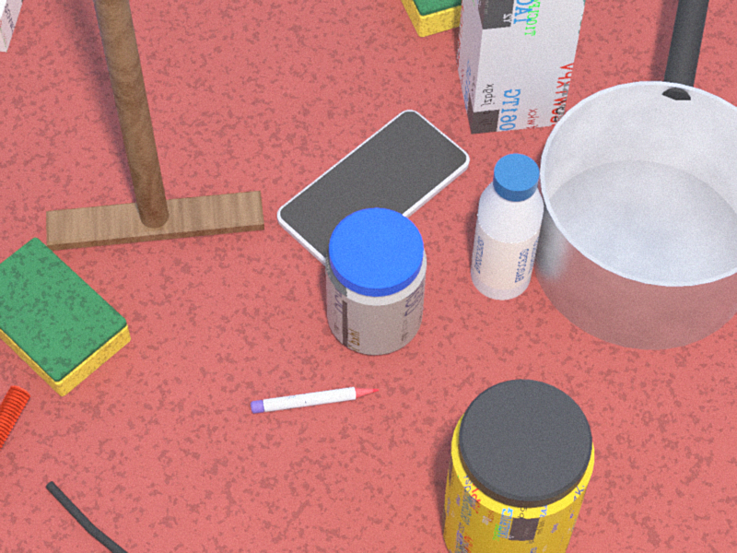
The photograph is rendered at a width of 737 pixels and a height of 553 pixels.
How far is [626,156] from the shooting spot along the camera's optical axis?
3.933 feet

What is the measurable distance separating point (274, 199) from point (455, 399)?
21.3 centimetres

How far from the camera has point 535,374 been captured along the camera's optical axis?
1114 millimetres

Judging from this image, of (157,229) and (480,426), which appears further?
(157,229)

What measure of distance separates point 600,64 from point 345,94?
205mm

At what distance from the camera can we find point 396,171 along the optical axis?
1.191m

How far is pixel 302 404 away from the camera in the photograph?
43.07 inches

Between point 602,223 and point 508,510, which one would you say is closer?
point 508,510

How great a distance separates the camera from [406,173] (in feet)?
3.906

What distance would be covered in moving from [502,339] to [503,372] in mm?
27

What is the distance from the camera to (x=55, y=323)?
110.0 centimetres

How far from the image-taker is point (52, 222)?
1162mm

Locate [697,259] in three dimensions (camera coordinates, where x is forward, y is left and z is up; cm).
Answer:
(115.9, -24.3, 1.3)

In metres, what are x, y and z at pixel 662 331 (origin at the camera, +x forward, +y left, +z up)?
(1.100, -0.206, -0.038)

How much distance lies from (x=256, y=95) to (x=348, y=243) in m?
0.231

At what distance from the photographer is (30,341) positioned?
3.583 feet

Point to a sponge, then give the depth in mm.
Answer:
[55,318], 1102 mm

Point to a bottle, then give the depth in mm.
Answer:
(508,229), 1064 mm

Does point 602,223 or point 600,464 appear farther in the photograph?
point 602,223
